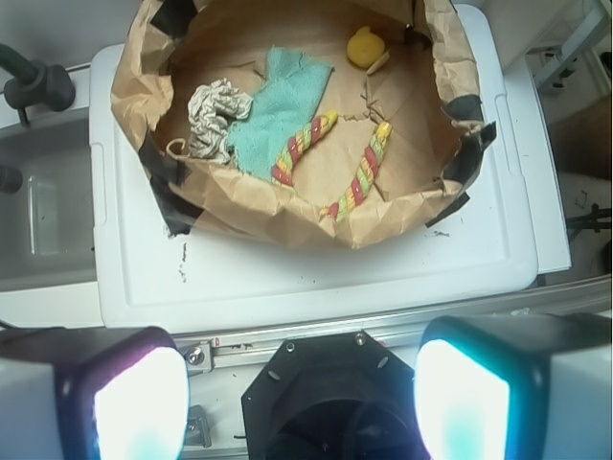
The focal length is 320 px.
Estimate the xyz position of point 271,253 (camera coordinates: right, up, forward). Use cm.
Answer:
(-1.9, -1.9, 31.7)

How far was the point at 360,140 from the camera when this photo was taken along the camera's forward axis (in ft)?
1.016

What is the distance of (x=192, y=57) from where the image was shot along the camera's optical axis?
1.044 ft

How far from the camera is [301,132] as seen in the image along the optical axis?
0.303 m

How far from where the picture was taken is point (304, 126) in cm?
30.7

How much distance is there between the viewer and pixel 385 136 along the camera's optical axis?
0.304 metres

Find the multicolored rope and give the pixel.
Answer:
(356, 182)

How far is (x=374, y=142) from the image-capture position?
0.984ft

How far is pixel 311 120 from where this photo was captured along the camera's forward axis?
0.310 metres

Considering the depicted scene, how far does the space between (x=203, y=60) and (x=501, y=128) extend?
322mm

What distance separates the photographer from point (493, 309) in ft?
1.010

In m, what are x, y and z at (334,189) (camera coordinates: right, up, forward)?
(0.042, 0.044, 0.306)
